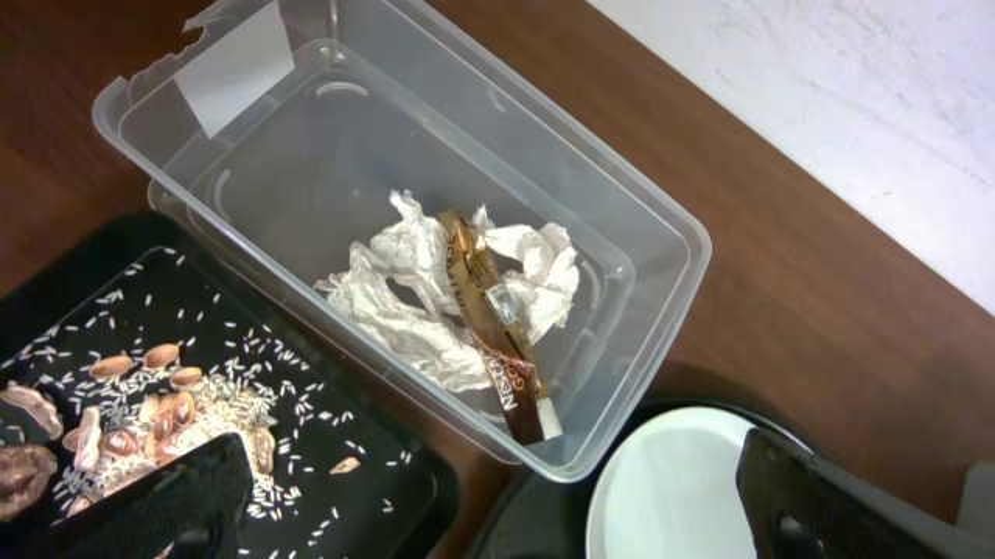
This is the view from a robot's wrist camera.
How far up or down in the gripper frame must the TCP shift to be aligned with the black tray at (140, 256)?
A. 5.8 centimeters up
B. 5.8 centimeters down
B
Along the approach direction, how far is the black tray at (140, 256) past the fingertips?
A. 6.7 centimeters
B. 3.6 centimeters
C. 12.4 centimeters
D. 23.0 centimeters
D
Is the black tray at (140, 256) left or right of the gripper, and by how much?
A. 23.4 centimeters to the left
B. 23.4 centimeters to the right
A
